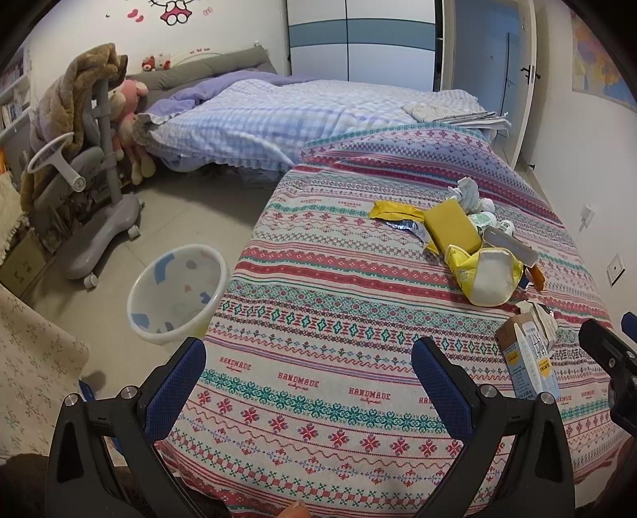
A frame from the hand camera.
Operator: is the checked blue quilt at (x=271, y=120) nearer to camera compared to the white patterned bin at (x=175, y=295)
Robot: no
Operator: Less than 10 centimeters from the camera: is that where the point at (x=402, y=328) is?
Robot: no
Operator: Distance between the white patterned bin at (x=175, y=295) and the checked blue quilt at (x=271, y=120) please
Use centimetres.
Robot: 56.3
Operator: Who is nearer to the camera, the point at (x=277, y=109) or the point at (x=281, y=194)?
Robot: point at (x=281, y=194)
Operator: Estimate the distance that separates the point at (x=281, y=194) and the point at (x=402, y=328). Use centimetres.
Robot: 33.0
